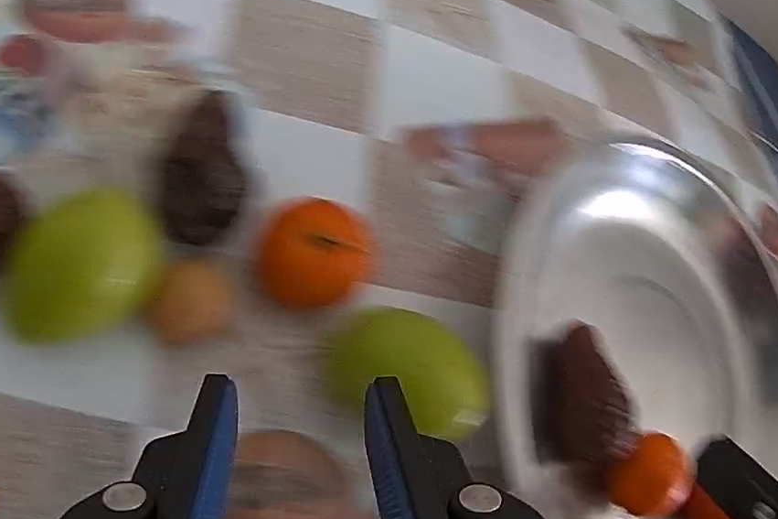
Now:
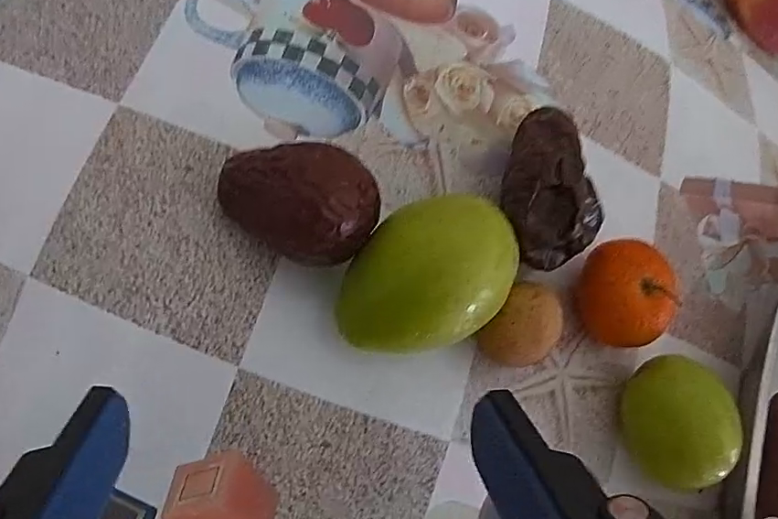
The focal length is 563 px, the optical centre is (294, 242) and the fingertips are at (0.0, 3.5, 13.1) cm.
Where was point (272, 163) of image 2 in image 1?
out of view
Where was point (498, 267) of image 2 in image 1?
[116, 251]
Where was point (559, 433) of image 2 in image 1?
[269, 406]
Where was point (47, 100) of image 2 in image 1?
out of view
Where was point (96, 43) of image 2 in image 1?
out of view
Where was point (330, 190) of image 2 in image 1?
out of view
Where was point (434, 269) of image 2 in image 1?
[59, 263]
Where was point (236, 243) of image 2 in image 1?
out of view
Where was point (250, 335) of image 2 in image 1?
out of view
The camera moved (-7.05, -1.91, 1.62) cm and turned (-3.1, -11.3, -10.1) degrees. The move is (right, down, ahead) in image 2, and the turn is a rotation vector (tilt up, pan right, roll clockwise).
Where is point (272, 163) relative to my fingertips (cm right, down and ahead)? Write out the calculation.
Match in image 1: out of view, so can't triangulate
Depth by eye ≈ 14.9 cm
Right of the camera = (x − centre x) × depth / focal length = (272 − 294) × 14.9 / 563 = -0.6 cm
Down from the camera = (y − centre y) × depth / focal length = (163 − 242) × 14.9 / 563 = -2.1 cm
From the fingertips = (right, down, depth) − fingertips = (-0.6, -2.1, 14.9) − (0.0, 3.5, 13.1) = (-0.6, -5.6, 1.8) cm
Between the fingers? no
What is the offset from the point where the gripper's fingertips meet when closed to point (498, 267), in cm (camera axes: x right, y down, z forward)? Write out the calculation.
Match in image 1: (116, 251)
Lens distortion: small
Corrected for the turn = (116, 251) rotated by (3.1, 11.3, 10.1) degrees = (235, 200)
Parallax in x = 235 − 498 = -263 px
Pixels from centre = 235 − 294 = -59 px
Depth = (focal length × move right − pixels from centre × move ahead) / parallax = (563 × (-7.05) − (-59) × 1.62) / (-263) = (-3969.15 − (-95.58)) / (-263) = -3873.57 / (-263) = 14.7 cm
Right of the camera ≈ 5.6 cm
Down from the camera ≈ 0.7 cm
From the fingertips = (right, down, depth) − fingertips = (5.6, 0.7, 14.7) − (0.0, 3.5, 13.1) = (5.6, -2.8, 1.6) cm
Between the fingers? no
